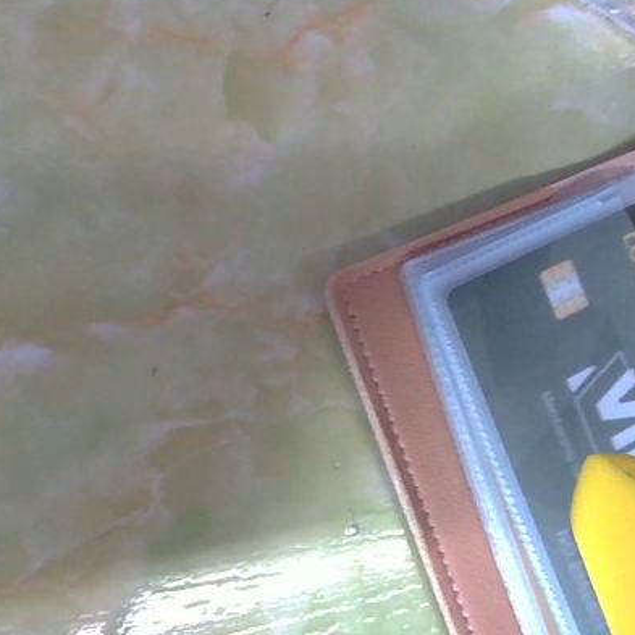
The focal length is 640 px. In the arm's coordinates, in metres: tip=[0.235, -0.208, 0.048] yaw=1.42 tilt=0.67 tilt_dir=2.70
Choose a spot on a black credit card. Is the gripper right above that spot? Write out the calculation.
Black credit card: at (588, 344)
Spot straight below the gripper: (219, 412)
Error right in the image: about 0.078 m
Error up in the image: about 0.014 m
Image right, in the arm's axes = (cos(yaw), sin(yaw)) = (cos(1.42), sin(1.42)) = (0.150, 0.989)
Image up, in the arm's axes = (-sin(yaw), cos(yaw)) = (-0.989, 0.150)
Move = error right * image right + error up * image up = 0.078 * (0.150, 0.989) + 0.014 * (-0.989, 0.150) = (-0.002, 0.079) m
Goal = tip + move = (0.235, -0.208) + (-0.002, 0.079) = (0.233, -0.129) m
Distance to move = sqrt((-0.002)^2 + 0.079^2) = 0.079 m
Lined up (within 0.02 m)? 0.079 >= 0.02, so no
